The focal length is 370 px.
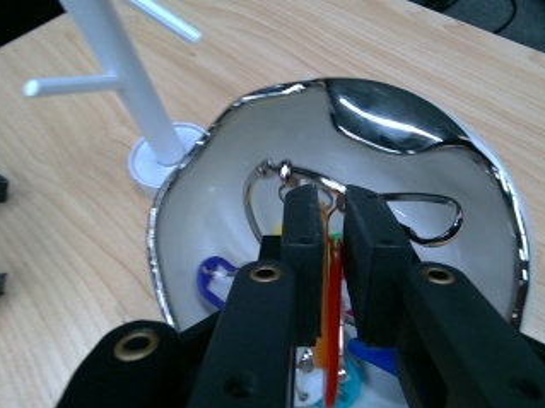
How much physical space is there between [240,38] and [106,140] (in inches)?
5.87

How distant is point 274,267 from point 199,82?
10.83 inches

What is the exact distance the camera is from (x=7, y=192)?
0.927 ft

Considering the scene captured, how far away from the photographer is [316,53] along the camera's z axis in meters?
0.32

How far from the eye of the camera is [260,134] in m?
0.16

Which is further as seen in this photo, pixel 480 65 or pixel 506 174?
pixel 480 65

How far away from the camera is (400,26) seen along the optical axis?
1.042 ft

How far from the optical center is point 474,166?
109 mm

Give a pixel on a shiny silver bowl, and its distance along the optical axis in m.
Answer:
[416, 128], 0.108 m

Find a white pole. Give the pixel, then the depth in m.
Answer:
(122, 72), 0.192 m

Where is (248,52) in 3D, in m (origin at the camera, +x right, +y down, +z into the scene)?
(-0.020, -0.134, 0.329)

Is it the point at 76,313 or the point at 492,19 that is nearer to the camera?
the point at 76,313

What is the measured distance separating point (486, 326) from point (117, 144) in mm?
288

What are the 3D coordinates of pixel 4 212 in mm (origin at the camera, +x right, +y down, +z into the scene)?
(-187, 6, 273)

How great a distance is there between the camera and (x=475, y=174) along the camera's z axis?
0.11 m

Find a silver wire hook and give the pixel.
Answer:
(438, 209)

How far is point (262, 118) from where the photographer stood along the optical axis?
15.1 cm

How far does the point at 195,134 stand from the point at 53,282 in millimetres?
130

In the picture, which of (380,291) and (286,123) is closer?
(380,291)

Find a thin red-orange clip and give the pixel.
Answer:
[332, 289]

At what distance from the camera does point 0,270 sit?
9.73 inches
